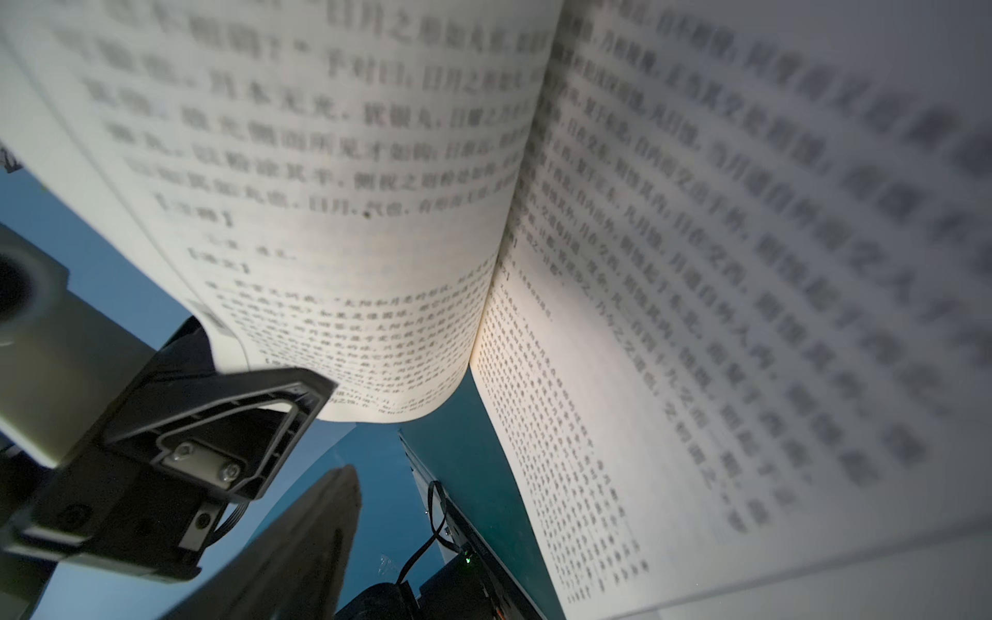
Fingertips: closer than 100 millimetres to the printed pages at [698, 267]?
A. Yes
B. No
A. Yes
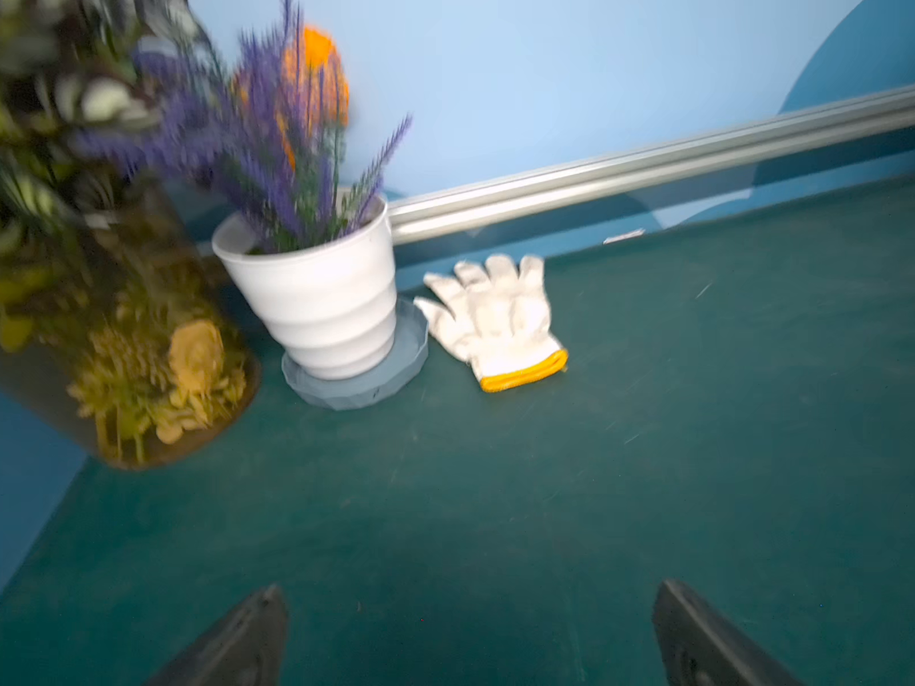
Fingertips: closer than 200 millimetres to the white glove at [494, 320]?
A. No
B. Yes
A. No
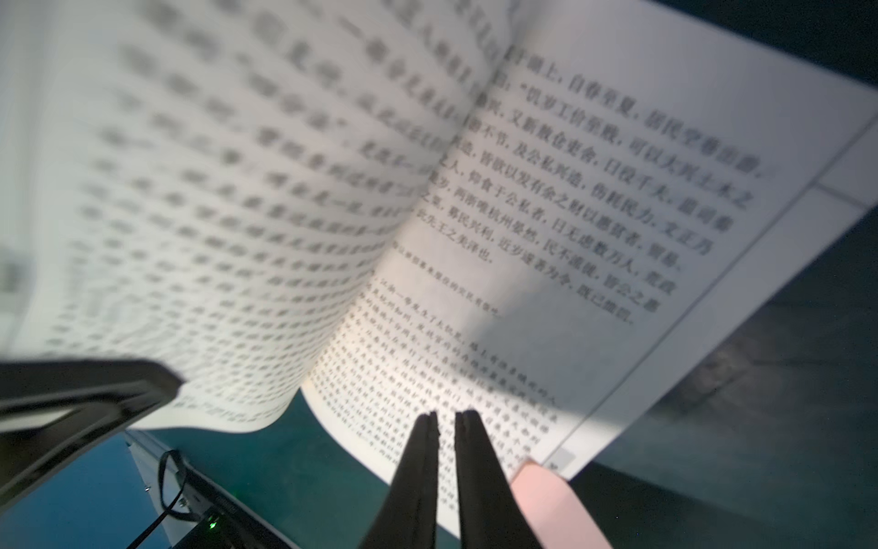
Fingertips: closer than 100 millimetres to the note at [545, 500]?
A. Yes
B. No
A. Yes
